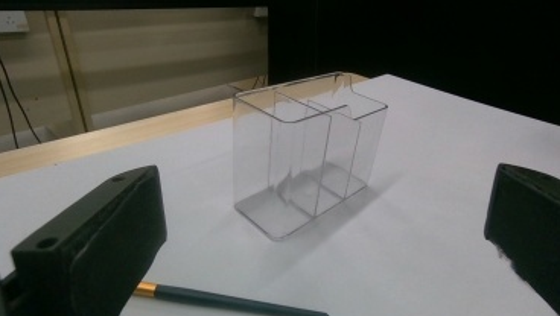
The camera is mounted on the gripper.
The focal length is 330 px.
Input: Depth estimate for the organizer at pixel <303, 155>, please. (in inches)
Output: Roughly 9.0 in.
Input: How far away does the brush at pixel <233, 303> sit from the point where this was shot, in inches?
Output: About 8.1 in from the camera.
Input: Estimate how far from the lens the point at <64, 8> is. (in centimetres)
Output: I'd say 85.0 cm.
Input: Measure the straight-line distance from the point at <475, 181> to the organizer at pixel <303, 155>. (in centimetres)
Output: Close to 23.2 cm.
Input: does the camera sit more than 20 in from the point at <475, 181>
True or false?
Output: False
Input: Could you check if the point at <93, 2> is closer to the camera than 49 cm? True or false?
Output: False
